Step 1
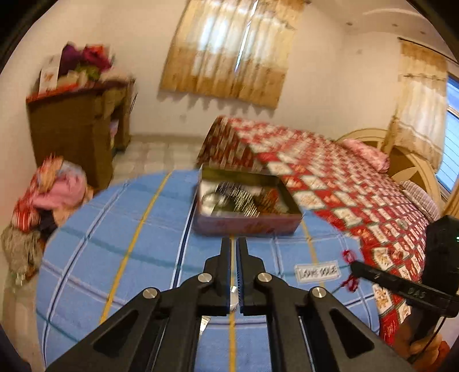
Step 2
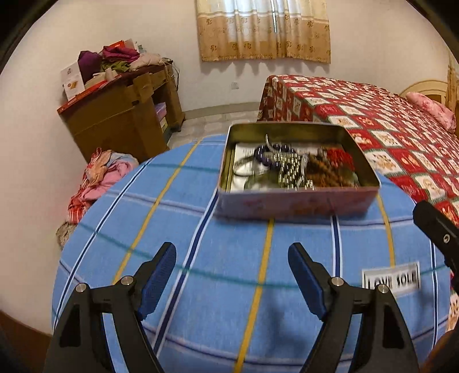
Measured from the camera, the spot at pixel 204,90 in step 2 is 1.75 meters away.
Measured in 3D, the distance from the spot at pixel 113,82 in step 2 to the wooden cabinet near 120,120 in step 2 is 0.25 meters.
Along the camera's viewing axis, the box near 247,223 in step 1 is 0.29 meters out.
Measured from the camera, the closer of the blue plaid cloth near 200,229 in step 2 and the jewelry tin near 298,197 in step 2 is the jewelry tin.
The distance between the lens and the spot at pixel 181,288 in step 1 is 0.07 meters.
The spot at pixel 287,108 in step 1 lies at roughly 2.18 meters from the camera.
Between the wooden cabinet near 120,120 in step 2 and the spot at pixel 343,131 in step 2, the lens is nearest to the spot at pixel 343,131 in step 2.
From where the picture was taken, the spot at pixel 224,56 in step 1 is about 1.51 meters away.
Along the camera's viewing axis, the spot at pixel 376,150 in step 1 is 1.49 meters out.
